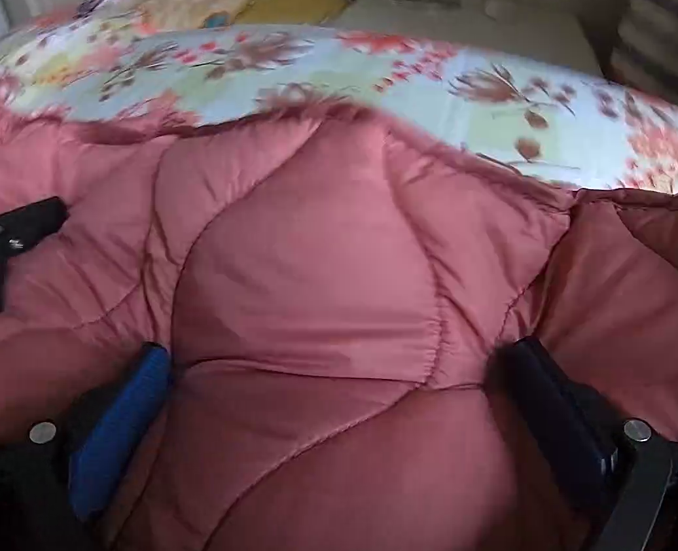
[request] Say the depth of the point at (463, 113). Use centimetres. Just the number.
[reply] 25.7
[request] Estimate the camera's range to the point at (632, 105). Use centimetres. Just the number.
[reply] 25.5
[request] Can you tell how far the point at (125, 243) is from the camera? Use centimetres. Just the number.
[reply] 12.9
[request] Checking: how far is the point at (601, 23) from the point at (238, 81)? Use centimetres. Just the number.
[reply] 89.3
